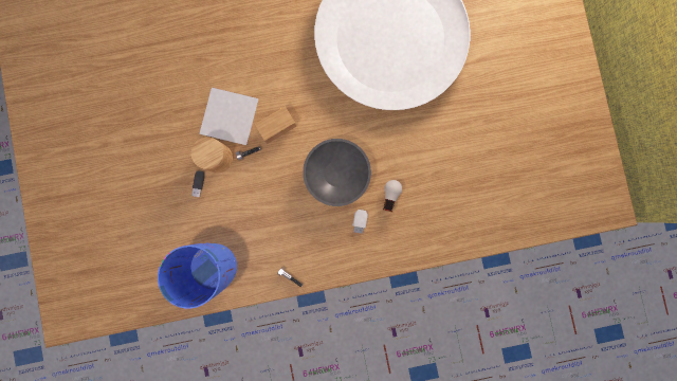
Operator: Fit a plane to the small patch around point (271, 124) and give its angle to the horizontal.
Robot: 0 deg
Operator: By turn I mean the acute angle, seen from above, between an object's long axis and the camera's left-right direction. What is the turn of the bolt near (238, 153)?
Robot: 21 deg
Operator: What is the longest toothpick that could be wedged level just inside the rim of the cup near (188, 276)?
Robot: 76 mm
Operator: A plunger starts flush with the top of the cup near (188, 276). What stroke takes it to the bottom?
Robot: 115 mm
